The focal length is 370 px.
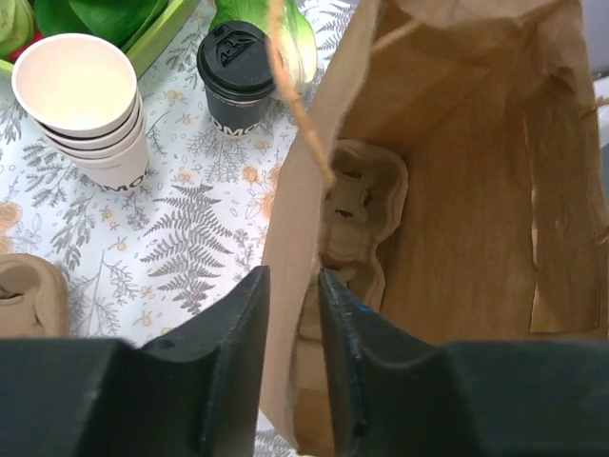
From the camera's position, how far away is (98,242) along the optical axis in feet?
1.346

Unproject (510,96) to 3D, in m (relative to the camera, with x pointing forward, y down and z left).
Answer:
(0.252, -0.092, -0.146)

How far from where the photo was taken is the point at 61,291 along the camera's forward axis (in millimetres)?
336

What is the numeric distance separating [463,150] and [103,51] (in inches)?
11.92

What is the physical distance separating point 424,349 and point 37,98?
328mm

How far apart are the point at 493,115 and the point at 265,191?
27.4 centimetres

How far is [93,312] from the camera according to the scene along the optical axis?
1.279 feet

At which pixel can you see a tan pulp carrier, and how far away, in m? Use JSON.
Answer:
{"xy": [357, 209], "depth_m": 0.411}

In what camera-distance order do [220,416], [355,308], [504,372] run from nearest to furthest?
[504,372]
[220,416]
[355,308]

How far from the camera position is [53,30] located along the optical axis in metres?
0.376

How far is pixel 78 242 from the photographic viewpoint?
406 millimetres

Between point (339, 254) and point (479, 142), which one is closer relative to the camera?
point (479, 142)

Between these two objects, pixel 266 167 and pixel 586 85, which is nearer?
pixel 586 85

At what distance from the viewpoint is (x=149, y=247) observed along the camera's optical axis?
42.1 cm

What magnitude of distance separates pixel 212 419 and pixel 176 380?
18 mm

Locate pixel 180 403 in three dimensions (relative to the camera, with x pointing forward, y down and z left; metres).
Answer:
(0.050, 0.023, 0.016)

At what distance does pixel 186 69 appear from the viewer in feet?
1.625

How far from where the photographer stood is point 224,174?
0.466 m
